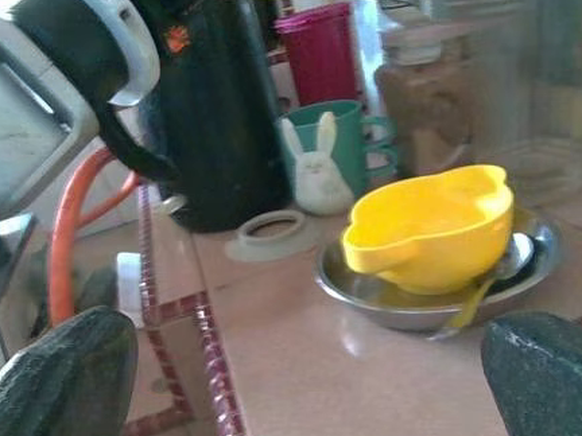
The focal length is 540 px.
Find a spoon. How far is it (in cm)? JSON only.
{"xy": [520, 248], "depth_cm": 35.2}
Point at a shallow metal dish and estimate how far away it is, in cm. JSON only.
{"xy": [395, 308], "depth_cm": 32.8}
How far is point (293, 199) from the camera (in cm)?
58.0
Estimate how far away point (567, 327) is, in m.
0.09
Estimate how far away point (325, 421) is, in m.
0.30
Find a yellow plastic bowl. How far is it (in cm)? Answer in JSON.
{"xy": [425, 214], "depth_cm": 38.9}
